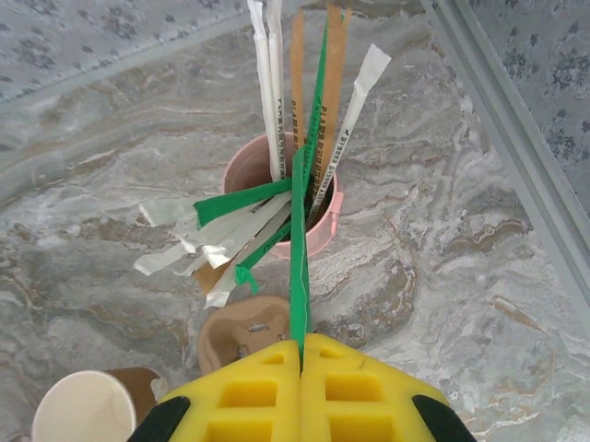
depth of the spot at (100, 138)
No need to be exact.
45cm from the camera.

What's the 3D distance the spot at (155, 304) to the spot at (572, 46)? No need to be exact.
It comes to 50cm.

What's the depth of the spot at (572, 46) in this frame? No need to be exact.
34cm or so.

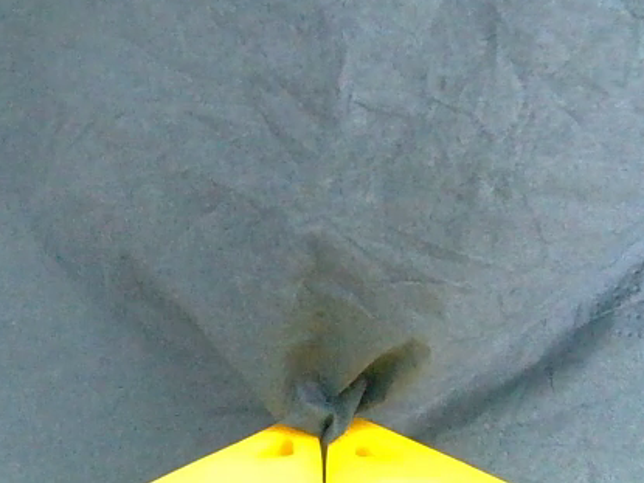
depth of the spot at (286, 441)
No need to be exact.
8cm from the camera.

What's the 3D distance the spot at (362, 443) to the spot at (286, 441)? No need to be exact.
It comes to 1cm.

What's the depth of the spot at (309, 455) in this frame? No need to be exact.
8cm or so.

